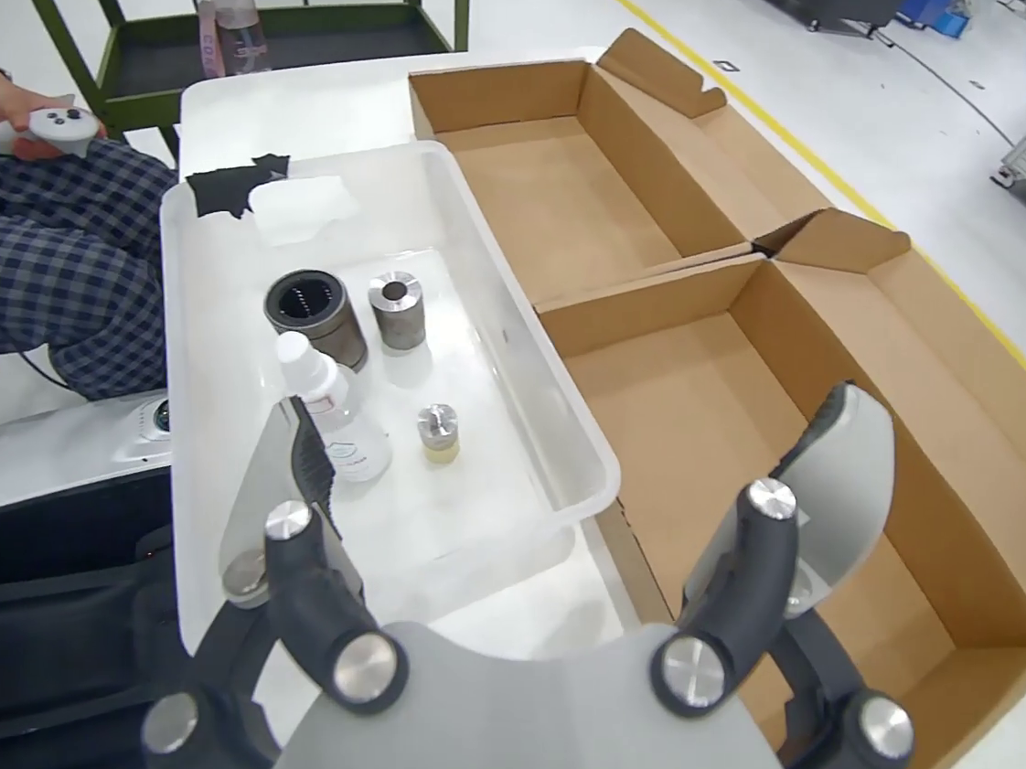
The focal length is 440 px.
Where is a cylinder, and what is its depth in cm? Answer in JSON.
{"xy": [399, 312], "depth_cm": 31.2}
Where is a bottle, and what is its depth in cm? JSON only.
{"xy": [330, 415], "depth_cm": 22.3}
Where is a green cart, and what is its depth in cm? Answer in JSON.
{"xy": [333, 19], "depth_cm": 96.5}
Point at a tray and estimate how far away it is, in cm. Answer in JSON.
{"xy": [518, 307], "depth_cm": 26.5}
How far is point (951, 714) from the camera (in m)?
0.22
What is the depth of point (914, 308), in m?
0.45
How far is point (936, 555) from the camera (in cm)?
28.4
